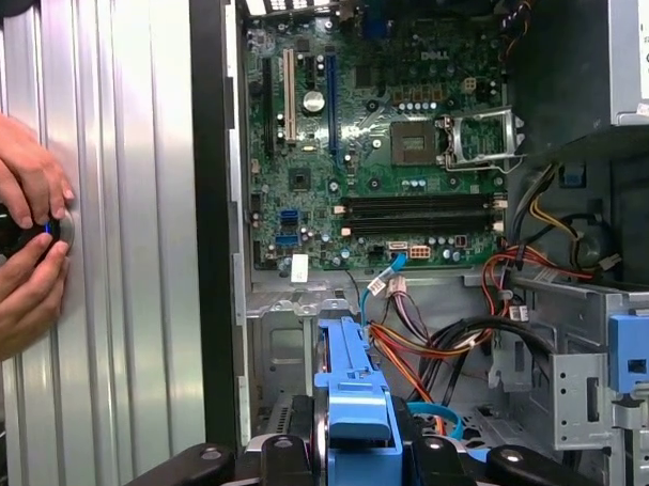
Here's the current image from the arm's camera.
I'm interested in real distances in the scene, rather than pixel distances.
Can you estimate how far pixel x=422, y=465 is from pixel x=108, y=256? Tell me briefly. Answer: Around 41.4 centimeters, point to point.
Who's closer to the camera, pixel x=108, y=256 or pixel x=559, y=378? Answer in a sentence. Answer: That's pixel x=559, y=378.
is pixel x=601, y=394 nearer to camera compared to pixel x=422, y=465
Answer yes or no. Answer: no
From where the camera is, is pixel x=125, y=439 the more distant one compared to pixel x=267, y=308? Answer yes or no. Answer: yes
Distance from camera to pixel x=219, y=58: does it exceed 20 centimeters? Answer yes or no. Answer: yes
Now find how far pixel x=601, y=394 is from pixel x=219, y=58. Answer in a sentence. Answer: The distance is about 31.2 centimeters.
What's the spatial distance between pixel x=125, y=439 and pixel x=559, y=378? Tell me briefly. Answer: Best guess: 41.0 centimeters.
